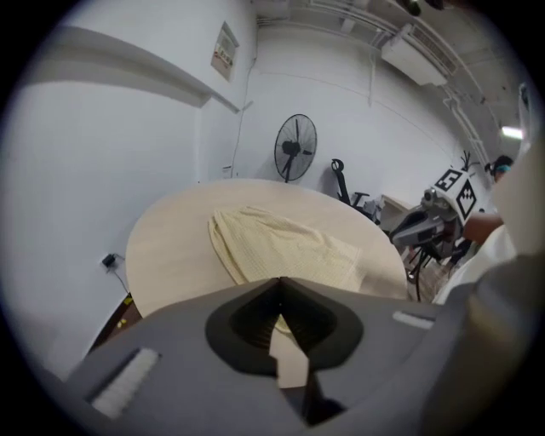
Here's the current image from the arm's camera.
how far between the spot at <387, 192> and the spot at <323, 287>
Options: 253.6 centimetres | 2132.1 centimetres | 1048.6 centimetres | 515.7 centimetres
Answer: 253.6 centimetres
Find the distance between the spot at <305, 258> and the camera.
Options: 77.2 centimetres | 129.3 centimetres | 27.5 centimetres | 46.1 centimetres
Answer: 27.5 centimetres
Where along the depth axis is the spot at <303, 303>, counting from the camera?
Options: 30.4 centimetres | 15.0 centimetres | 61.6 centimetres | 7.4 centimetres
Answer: 7.4 centimetres
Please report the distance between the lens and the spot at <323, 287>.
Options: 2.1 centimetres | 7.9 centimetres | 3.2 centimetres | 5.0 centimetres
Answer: 7.9 centimetres
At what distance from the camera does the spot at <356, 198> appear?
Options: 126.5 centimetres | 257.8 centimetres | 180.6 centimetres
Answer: 180.6 centimetres
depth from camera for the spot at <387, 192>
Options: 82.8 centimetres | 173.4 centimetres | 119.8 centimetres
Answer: 173.4 centimetres
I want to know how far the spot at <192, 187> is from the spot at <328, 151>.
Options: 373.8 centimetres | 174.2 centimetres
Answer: 174.2 centimetres
